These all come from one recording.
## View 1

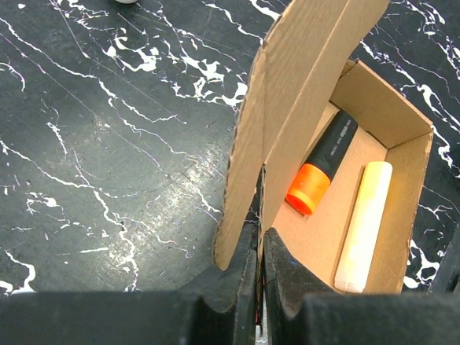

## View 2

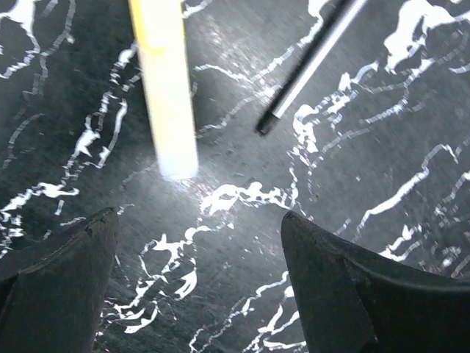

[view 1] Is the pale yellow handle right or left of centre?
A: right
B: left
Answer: A: right
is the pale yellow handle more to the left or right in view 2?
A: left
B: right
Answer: A: left
